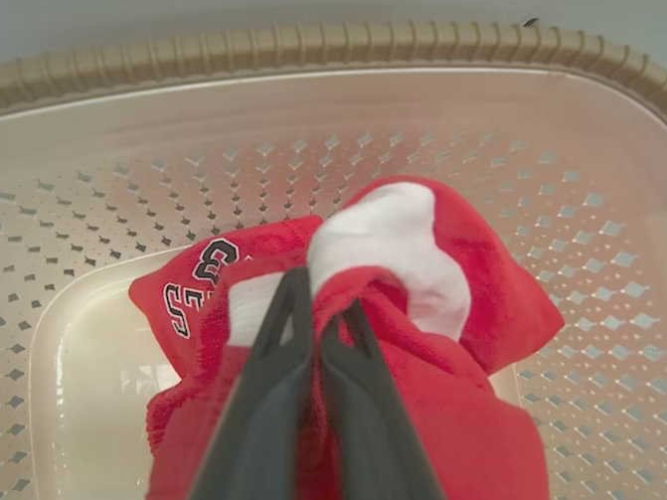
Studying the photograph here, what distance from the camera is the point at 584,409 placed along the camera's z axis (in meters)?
0.198

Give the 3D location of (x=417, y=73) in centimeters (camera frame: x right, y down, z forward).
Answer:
(2.5, -5.2, 13.9)

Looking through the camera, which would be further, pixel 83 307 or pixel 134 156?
pixel 83 307

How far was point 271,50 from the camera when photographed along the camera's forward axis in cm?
12.7

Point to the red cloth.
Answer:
(484, 300)

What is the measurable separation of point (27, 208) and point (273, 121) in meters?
0.092

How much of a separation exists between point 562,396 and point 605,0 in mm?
166

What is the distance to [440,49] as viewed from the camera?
0.134m

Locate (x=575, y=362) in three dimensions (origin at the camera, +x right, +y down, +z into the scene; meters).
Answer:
(0.097, 0.045, 0.200)

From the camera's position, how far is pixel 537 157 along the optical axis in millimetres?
171

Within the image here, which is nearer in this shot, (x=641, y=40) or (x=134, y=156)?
(x=134, y=156)

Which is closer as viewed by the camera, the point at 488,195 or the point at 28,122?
the point at 28,122

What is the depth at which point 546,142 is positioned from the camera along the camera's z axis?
0.539 feet

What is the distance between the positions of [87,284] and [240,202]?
3.55 inches

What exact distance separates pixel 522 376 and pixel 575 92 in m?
0.138

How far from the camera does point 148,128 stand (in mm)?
142

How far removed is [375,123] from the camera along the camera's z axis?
16.4cm

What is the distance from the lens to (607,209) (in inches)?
6.46
